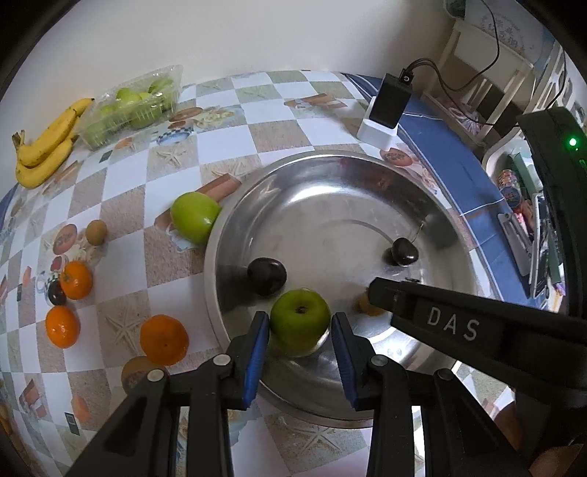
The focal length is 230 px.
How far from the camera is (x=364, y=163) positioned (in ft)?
0.679

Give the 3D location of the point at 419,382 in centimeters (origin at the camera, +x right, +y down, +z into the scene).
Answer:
(4.6, 4.7, 6.7)

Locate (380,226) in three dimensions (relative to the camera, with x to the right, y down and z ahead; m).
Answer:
(0.083, -0.032, 0.214)

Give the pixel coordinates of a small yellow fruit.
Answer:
(369, 306)

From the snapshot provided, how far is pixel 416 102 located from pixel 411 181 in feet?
1.190

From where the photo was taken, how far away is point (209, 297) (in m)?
0.137

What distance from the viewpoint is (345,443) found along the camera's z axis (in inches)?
5.25

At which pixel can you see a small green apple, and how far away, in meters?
[300,325], 0.111 meters

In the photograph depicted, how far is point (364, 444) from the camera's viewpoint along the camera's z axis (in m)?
0.134

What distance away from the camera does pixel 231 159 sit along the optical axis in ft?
0.738

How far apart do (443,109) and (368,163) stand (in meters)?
0.444

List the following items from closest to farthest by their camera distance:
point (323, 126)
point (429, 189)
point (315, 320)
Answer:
point (315, 320) < point (429, 189) < point (323, 126)

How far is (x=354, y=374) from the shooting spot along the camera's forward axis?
7.4 cm

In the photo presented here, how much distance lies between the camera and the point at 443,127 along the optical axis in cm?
34.7

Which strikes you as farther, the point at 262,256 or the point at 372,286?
the point at 262,256

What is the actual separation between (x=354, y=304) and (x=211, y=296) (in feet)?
0.370

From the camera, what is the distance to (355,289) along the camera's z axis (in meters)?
0.187

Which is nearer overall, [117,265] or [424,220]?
[117,265]

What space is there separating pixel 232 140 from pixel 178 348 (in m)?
0.229

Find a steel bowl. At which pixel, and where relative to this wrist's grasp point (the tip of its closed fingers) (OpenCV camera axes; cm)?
(330, 206), offset (3.2, -8.5, 8.3)
